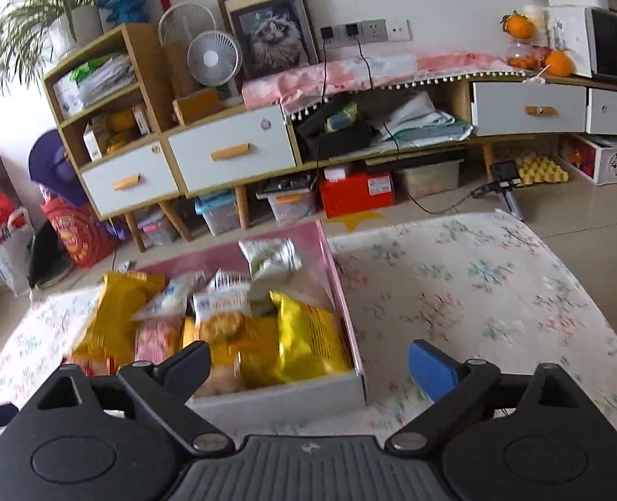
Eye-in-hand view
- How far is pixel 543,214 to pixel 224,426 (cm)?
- 106.3 cm.
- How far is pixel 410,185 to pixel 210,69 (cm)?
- 74.4 cm.
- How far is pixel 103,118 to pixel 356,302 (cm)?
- 120.0 cm.
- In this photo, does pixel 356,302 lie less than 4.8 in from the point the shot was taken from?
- Nope.
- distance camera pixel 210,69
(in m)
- 0.931 m.
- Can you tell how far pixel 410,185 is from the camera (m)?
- 1.040 m.
